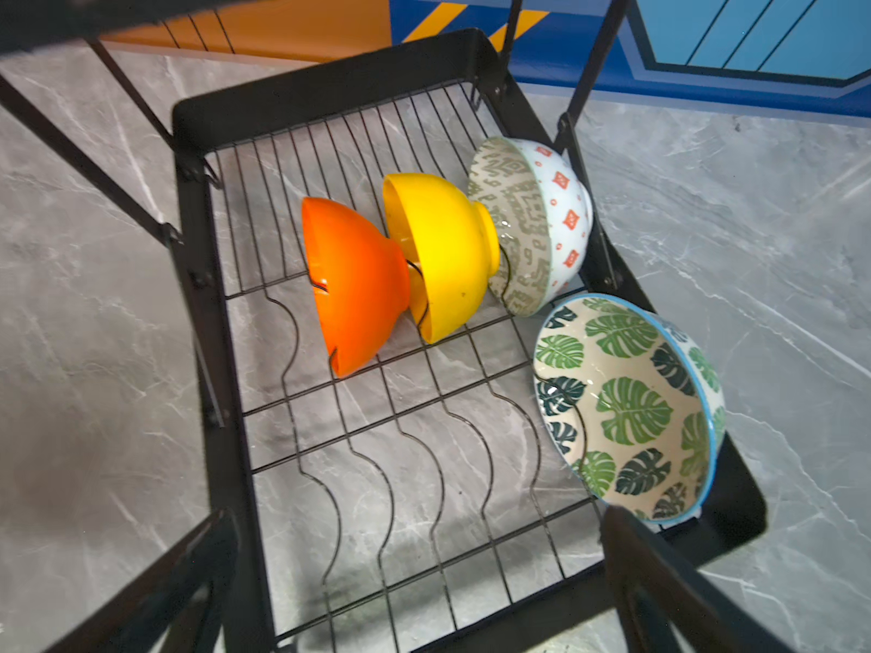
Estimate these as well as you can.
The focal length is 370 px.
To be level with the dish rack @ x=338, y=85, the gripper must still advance 33.1 cm.
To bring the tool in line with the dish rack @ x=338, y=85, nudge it left.
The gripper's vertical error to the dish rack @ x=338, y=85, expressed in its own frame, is 11.8 cm up.
